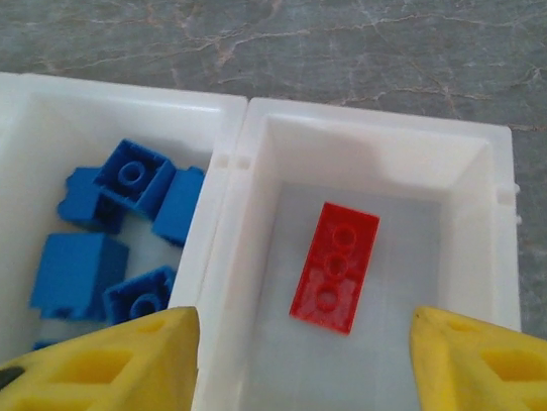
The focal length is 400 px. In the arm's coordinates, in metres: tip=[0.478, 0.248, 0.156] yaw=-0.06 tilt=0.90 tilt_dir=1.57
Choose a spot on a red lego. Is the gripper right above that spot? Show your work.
Red lego: pixel (330, 286)
Spot straight below the gripper: (323, 348)
Offset right in the image ≈ 0.004 m
Offset up in the image ≈ 0.029 m
Image right, in the arm's axes = (cos(yaw), sin(yaw)) = (cos(-0.06), sin(-0.06)) = (0.998, -0.060)
Image up, in the arm's axes = (-sin(yaw), cos(yaw)) = (0.060, 0.998)
Move = offset right × image right + offset up × image up = 0.004 × (0.998, -0.060) + 0.029 × (0.060, 0.998) = (0.006, 0.029) m
Target = tip + move = (0.478, 0.248) + (0.006, 0.029) = (0.484, 0.277) m
Distance to move = √(0.006² + 0.029²) = 0.030 m
Lined up (within 0.02 m)? 0.030 ≥ 0.02, so no
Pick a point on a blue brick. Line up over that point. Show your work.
Blue brick: pixel (136, 175)
Spot straight below the gripper: (323, 348)
Offset right in the image ≈ -0.101 m
Offset up in the image ≈ 0.088 m
Image right, in the arm's axes = (cos(yaw), sin(yaw)) = (cos(-0.06), sin(-0.06)) = (0.998, -0.060)
Image up, in the arm's axes = (-sin(yaw), cos(yaw)) = (0.060, 0.998)
Move = offset right × image right + offset up × image up = -0.101 × (0.998, -0.060) + 0.088 × (0.060, 0.998) = (-0.096, 0.094) m
Target = tip + move = (0.478, 0.248) + (-0.096, 0.094) = (0.382, 0.342) m
Distance to move = √((-0.096)² + 0.094²) = 0.134 m
Lined up before moving (within 0.02 m)? 0.134 ≥ 0.02, so no
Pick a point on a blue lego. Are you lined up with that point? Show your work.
Blue lego: pixel (81, 264)
Spot straight below the gripper: (323, 348)
Offset right in the image ≈ -0.124 m
Offset up in the image ≈ 0.040 m
Image right, in the arm's axes = (cos(yaw), sin(yaw)) = (cos(-0.06), sin(-0.06)) = (0.998, -0.060)
Image up, in the arm's axes = (-sin(yaw), cos(yaw)) = (0.060, 0.998)
Move = offset right × image right + offset up × image up = -0.124 × (0.998, -0.060) + 0.040 × (0.060, 0.998) = (-0.121, 0.047) m
Target = tip + move = (0.478, 0.248) + (-0.121, 0.047) = (0.357, 0.295) m
Distance to move = √((-0.121)² + 0.047²) = 0.130 m
Lined up (within 0.02 m)? 0.130 ≥ 0.02, so no
